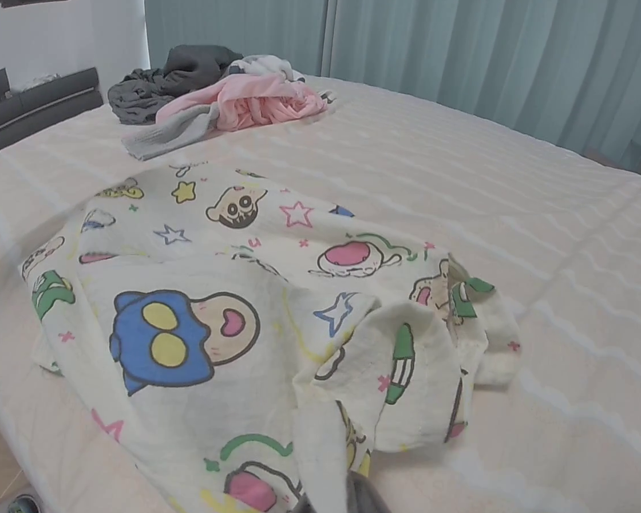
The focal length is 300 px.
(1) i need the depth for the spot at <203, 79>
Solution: About 22.7 in.
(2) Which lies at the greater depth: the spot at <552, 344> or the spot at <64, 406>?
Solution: The spot at <552, 344>.
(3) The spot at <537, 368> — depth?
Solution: About 6.7 in.
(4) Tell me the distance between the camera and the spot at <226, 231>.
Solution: About 9.2 in.
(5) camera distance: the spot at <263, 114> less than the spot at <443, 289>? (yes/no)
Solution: No.
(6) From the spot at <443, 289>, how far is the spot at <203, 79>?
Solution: About 25.9 in.
